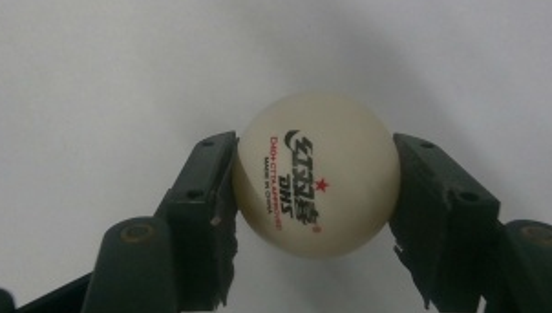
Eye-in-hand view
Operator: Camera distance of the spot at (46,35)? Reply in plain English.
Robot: Around 158mm.
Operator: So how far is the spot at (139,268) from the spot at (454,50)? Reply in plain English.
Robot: They're about 157mm apart.
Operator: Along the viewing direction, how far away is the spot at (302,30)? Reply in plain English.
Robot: Looks like 165mm.
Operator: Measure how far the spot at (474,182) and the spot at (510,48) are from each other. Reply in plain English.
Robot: They're about 123mm apart.
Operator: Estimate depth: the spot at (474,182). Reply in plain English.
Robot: It's roughly 78mm from the lens.
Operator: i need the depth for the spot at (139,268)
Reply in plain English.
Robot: It's about 62mm away.
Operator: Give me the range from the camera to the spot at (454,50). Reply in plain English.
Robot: I'd estimate 169mm.
